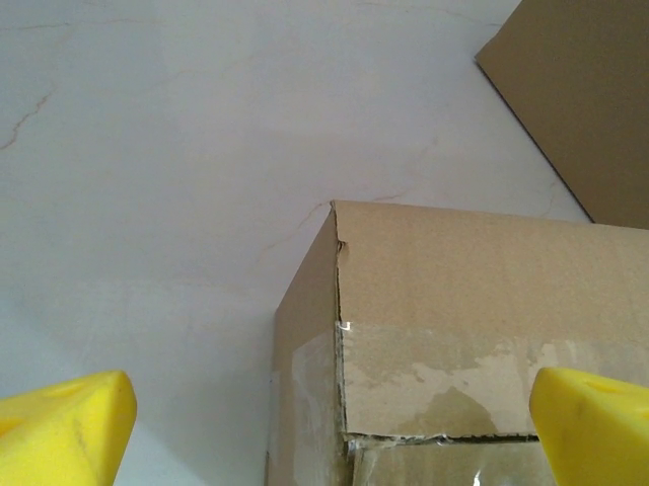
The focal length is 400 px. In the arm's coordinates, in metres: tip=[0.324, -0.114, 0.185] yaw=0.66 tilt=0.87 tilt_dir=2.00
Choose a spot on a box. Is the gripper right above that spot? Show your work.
Box: pixel (422, 316)
Where the gripper would land: (263, 400)
Error right in the image ≈ 0.029 m
Error up in the image ≈ 0.021 m
Image right, in the arm's axes = (cos(yaw), sin(yaw)) = (cos(0.66), sin(0.66)) = (0.790, 0.613)
Image up, in the arm's axes = (-sin(yaw), cos(yaw)) = (-0.613, 0.790)
Move = error right × image right + error up × image up = 0.029 × (0.790, 0.613) + 0.021 × (-0.613, 0.790) = (0.010, 0.034) m
Goal = tip + move = (0.324, -0.114) + (0.010, 0.034) = (0.334, -0.080) m
Distance to move = √(0.010² + 0.034²) = 0.035 m
Lined up (within 0.02 m)? 0.035 ≥ 0.02, so no
